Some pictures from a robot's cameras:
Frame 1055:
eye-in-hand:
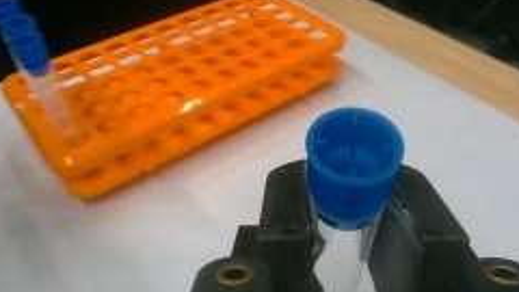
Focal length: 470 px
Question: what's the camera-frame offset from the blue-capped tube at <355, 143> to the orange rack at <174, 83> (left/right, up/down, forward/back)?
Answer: 9.6 cm to the left; 6.2 cm up; 26.4 cm forward.

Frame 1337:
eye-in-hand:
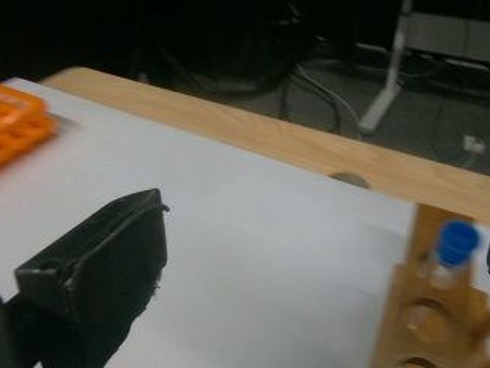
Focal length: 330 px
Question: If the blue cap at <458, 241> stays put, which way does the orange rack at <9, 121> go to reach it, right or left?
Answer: Right.

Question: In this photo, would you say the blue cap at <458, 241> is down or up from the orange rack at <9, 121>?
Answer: Down.

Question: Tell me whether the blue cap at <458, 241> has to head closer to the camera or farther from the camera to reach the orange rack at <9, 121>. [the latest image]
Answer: Farther.

